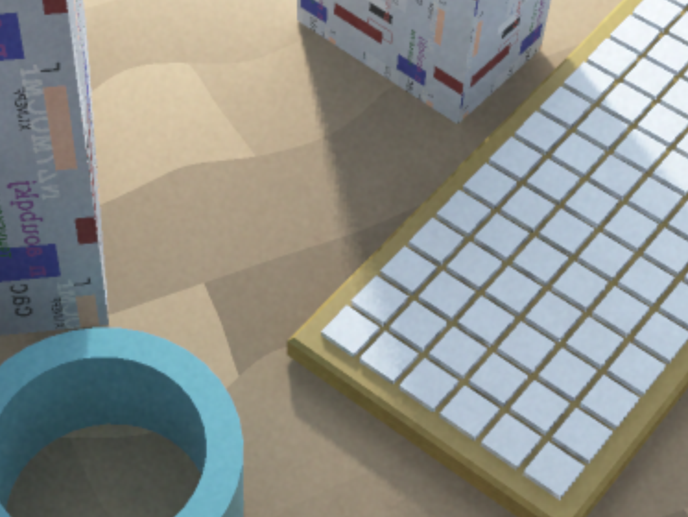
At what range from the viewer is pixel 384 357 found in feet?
2.025

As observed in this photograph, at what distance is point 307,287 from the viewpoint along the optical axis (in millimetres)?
656

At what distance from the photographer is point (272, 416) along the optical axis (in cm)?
61.9

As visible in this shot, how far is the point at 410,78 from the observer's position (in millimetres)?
713

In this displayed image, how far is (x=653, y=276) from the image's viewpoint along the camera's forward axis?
0.646m

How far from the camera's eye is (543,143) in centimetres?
68.5
